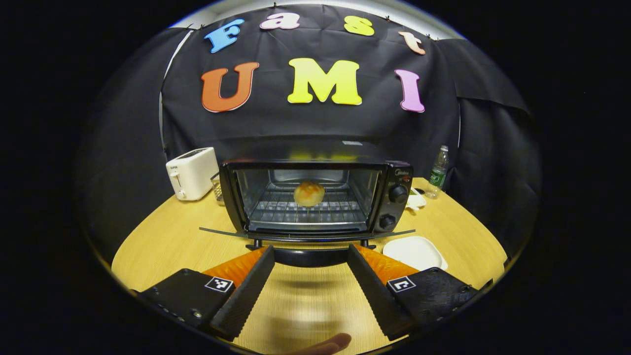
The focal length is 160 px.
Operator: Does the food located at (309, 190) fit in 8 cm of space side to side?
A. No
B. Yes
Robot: B. Yes
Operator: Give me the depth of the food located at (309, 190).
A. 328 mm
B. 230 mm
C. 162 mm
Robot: A. 328 mm
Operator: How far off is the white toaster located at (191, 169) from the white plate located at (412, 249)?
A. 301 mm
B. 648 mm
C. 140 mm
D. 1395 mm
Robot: B. 648 mm
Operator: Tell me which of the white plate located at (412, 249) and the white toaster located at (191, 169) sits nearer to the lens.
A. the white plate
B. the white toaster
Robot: A. the white plate
